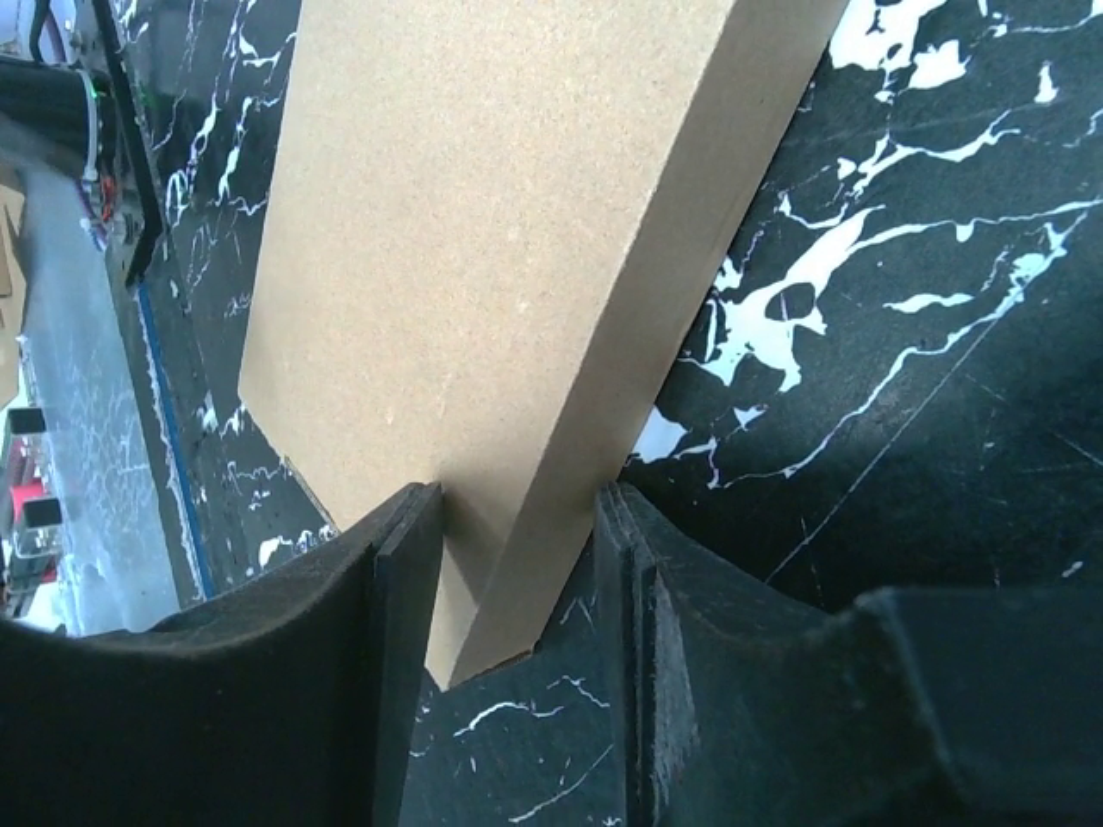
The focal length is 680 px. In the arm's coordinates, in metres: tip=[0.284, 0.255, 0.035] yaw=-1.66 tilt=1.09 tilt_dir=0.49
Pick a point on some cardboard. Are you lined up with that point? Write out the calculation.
Cardboard: at (514, 181)
Spot straight below the gripper: (515, 496)
Gap right in the image ≈ 0.013 m
Gap up in the image ≈ 0.062 m
Image right, in the arm's axes = (cos(yaw), sin(yaw)) = (cos(-1.66), sin(-1.66)) = (-0.089, -0.996)
Image up, in the arm's axes = (-sin(yaw), cos(yaw)) = (0.996, -0.089)
Move = gap right × image right + gap up × image up = 0.013 × (-0.089, -0.996) + 0.062 × (0.996, -0.089) = (0.061, -0.018) m
Target = tip + move = (0.284, 0.255) + (0.061, -0.018) = (0.345, 0.237) m
Length of the move = √(0.061² + (-0.018)²) = 0.064 m
Lined up (within 0.02 m)? 0.064 ≥ 0.02, so no
